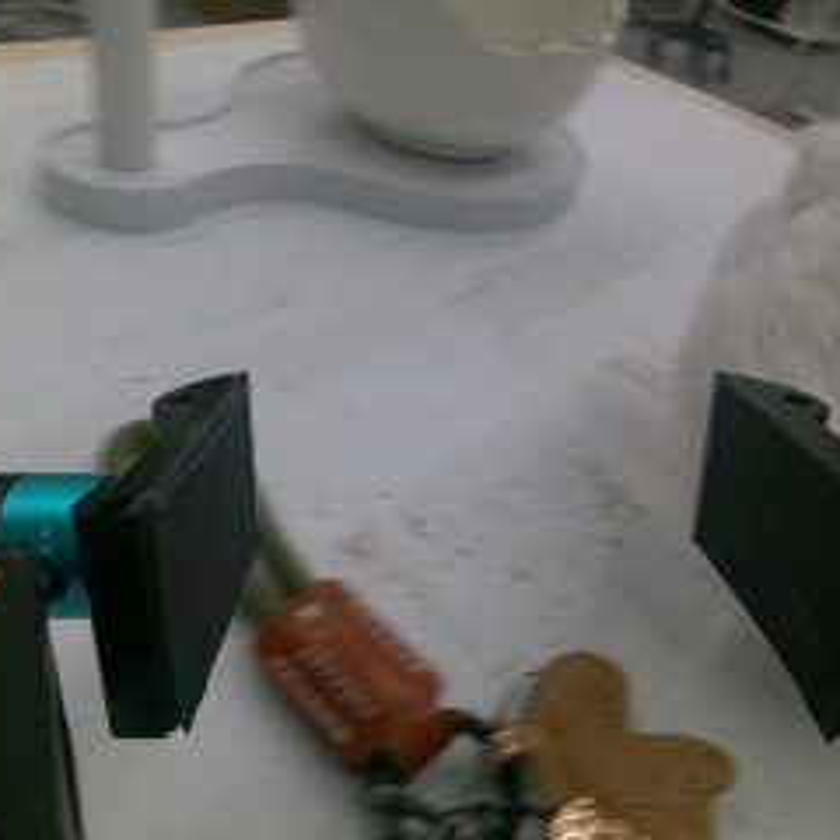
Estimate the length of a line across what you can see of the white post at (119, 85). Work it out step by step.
Actual size ≈ 1.8 cm
Opposite edges: (96, 85), (152, 85)
Size in the image = 152 - 96 = 56 px
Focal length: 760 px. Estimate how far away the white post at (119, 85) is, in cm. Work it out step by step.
Depth = focal length * actual size / size in the image = 760 * 1.8 / 56 = 24.4 cm
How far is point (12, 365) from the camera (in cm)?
20.0
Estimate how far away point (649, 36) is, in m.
3.338
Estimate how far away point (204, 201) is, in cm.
27.5
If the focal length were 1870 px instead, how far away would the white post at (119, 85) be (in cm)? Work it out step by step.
Depth = focal length * actual size / size in the image = 1870 * 1.8 / 56 = 60.1 cm
